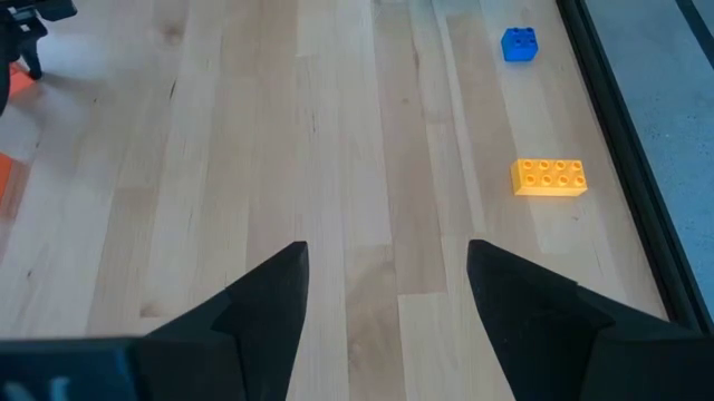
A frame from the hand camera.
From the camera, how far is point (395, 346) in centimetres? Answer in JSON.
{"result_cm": 31.8}
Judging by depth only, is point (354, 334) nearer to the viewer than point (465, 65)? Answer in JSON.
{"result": true}
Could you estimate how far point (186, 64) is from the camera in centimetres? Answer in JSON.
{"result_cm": 43.4}
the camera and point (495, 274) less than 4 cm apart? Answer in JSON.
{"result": false}
